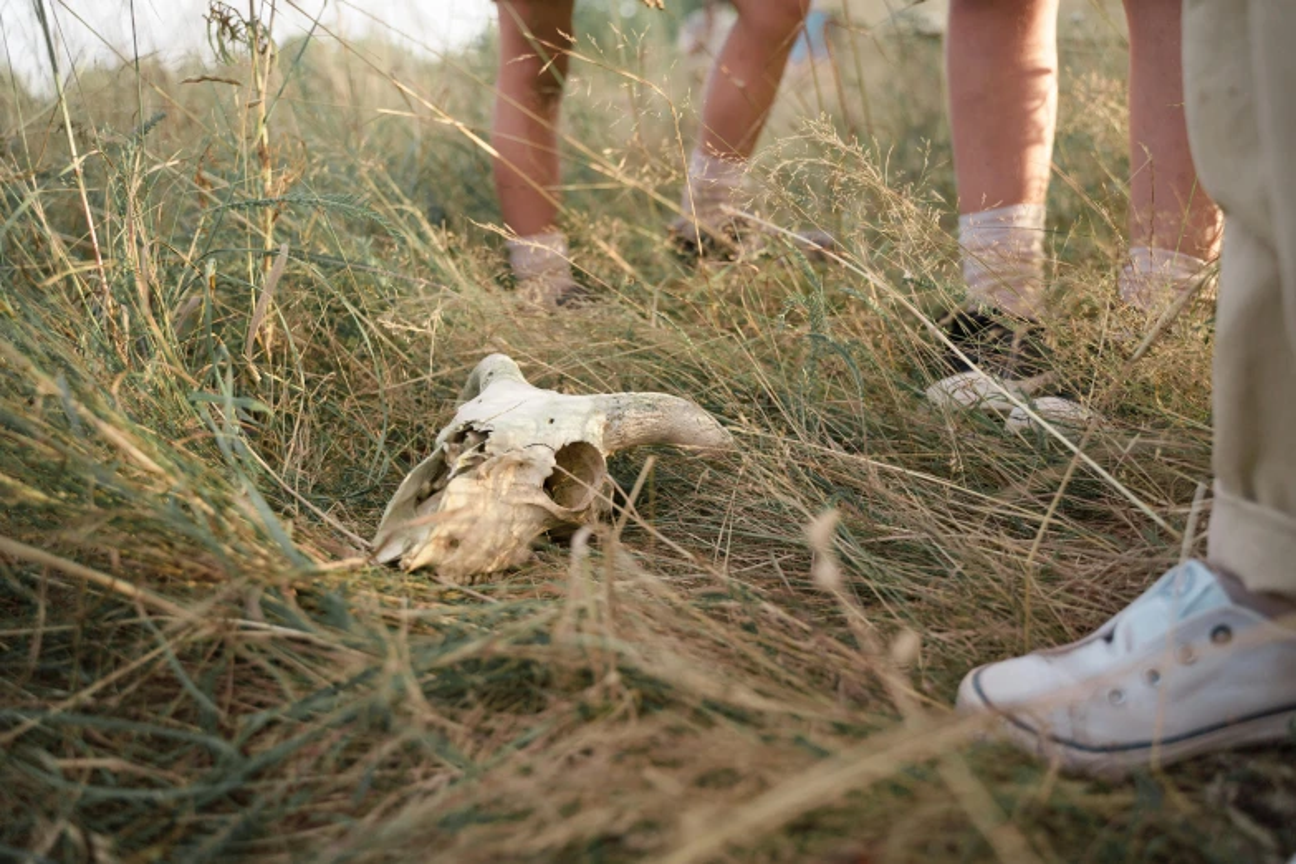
Query: Am I right that the skull horn at <661, 422> is wider than 0.3 feet?
Result: No.
Query: So how far away from us is the skull horn at <661, 422> in this picture?
Result: The depth is 4.1 feet.
Query: Need depth of the white sock at <1005, 257> from the camera.
Result: Looks like 4.5 feet.
Query: width of the white sock at <1005, 257>?
Result: Around 0.3 feet, I'd say.
Query: The animal skull at <523, 470> and the white sock at <1005, 257>: distance?
Result: ~1.7 feet
